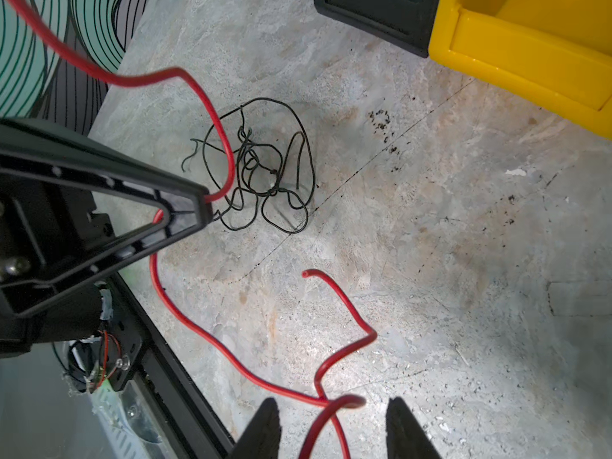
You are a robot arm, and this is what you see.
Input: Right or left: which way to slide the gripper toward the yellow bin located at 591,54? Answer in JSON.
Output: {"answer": "right"}
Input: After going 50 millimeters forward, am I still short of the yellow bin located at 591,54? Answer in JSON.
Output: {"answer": true}
